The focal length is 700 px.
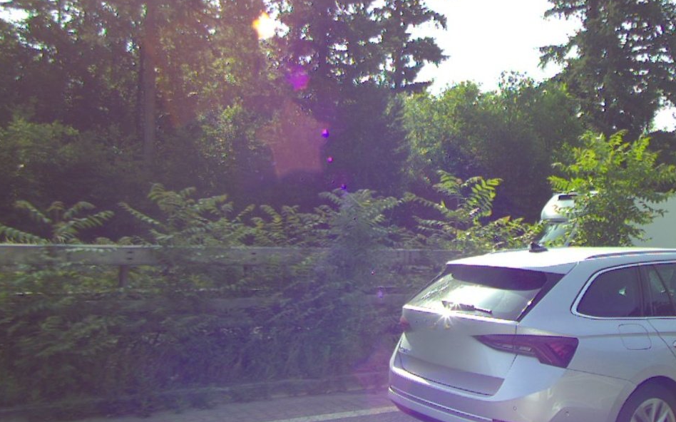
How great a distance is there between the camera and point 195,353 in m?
3.09

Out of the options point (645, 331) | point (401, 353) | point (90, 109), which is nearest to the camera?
point (401, 353)

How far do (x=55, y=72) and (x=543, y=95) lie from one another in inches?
1212

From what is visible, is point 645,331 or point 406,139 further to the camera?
point 406,139

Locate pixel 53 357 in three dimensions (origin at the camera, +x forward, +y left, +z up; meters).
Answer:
(6.03, 2.41, -1.20)

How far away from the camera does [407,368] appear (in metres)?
3.34

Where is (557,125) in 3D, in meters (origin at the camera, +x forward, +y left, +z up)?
(45.01, -14.20, 5.25)

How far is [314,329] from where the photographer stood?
3.22m

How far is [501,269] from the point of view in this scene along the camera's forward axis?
3.93m

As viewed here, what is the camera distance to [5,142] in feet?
108

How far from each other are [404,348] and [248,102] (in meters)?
37.8

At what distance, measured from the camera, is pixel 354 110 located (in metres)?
38.5

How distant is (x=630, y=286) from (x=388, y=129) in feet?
106

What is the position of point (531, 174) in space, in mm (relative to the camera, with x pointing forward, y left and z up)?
(40256, -11200, 2003)

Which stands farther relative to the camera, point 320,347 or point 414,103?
point 414,103

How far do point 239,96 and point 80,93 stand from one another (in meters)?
23.7

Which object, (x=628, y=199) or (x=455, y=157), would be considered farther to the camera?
(x=455, y=157)

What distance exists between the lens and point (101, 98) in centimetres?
4790

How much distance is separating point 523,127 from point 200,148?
17.9m

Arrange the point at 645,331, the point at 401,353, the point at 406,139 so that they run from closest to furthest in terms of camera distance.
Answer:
the point at 401,353, the point at 645,331, the point at 406,139

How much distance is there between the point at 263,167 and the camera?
33.2 metres

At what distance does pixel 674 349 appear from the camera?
4.30m

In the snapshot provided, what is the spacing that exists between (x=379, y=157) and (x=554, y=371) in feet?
111
